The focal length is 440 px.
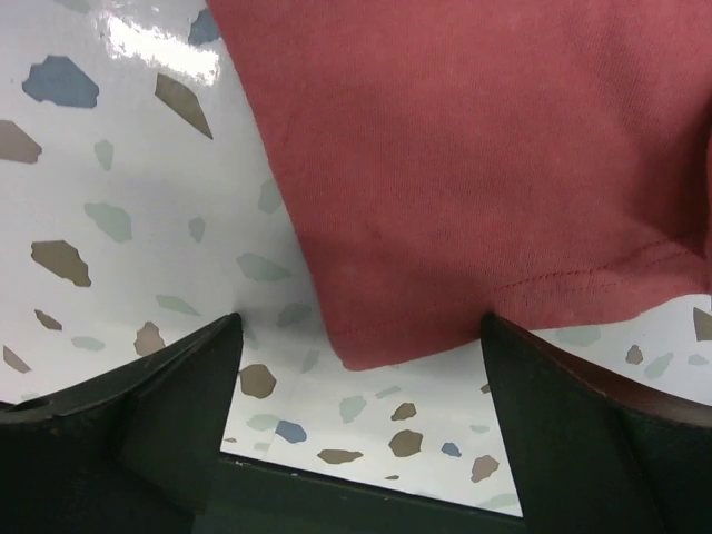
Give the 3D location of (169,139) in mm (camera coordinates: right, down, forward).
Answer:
(-53, -36, 117)

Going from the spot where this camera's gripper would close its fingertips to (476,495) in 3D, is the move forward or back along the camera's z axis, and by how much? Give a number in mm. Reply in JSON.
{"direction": "forward", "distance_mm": 62}

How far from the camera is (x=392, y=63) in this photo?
0.348 feet

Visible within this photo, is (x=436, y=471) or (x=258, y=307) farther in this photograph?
(x=436, y=471)

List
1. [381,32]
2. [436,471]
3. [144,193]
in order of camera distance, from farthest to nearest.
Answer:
[436,471] > [144,193] > [381,32]

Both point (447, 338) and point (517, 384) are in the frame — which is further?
point (447, 338)

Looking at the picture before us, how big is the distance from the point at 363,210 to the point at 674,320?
0.12m

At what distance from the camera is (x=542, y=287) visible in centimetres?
14.1

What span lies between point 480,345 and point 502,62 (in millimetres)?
93

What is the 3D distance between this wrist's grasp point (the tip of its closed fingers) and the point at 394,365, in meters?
0.03

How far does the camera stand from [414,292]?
0.471 ft

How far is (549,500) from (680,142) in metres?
0.10

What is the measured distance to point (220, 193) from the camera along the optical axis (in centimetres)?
12.6

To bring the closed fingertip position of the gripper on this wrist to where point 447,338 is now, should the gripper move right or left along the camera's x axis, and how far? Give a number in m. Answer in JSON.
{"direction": "right", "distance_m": 0.031}

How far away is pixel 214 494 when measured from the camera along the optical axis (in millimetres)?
209

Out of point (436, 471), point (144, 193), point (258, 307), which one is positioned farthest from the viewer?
point (436, 471)

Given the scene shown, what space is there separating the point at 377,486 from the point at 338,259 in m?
0.13

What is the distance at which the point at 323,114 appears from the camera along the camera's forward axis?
112 mm

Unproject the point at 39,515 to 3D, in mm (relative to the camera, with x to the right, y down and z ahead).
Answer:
(-46, 34, 61)

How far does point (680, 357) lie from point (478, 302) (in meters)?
0.08

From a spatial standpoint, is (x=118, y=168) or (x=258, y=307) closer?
(x=118, y=168)

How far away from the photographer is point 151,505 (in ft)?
0.28

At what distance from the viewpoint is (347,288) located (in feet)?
0.47

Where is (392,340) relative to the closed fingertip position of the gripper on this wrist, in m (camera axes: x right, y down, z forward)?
(0.011, 0.006, 0.006)

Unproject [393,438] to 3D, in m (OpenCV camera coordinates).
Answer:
(0.012, 0.071, 0.187)

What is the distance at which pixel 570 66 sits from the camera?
0.11m

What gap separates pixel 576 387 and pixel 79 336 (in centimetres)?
16.2
